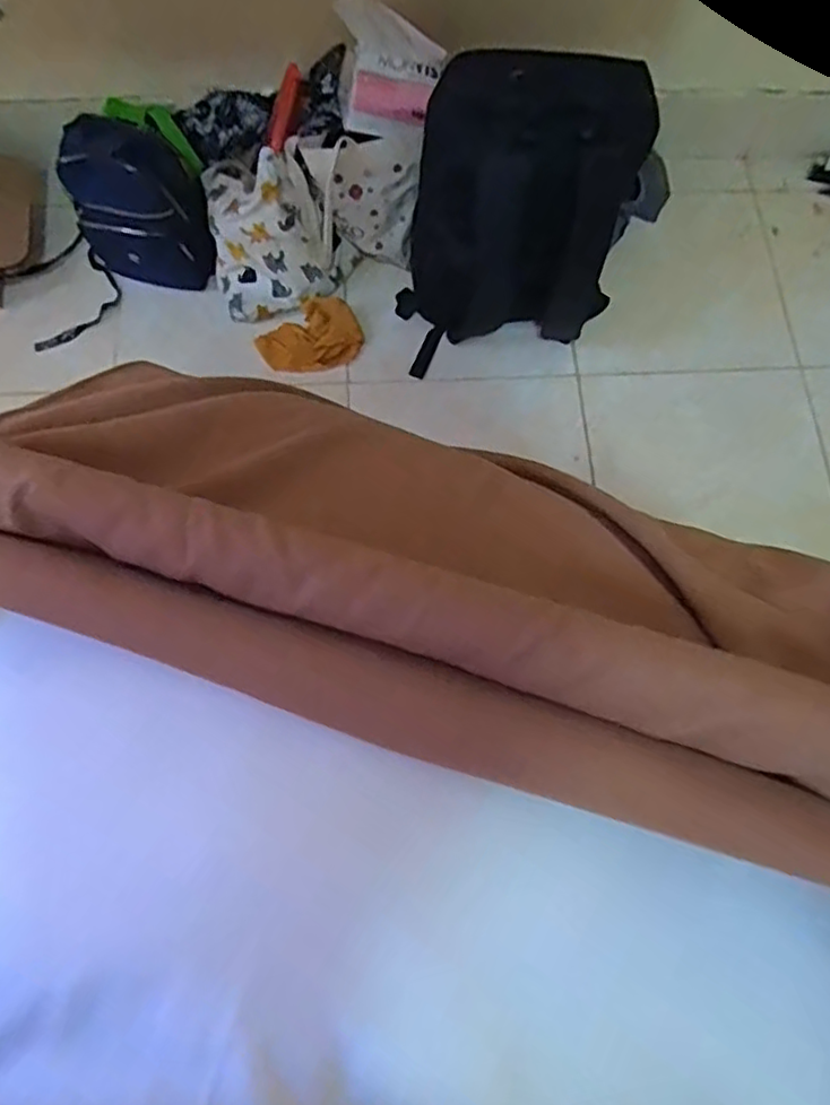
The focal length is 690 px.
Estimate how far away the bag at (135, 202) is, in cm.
107.2
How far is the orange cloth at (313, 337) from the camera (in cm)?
116.0
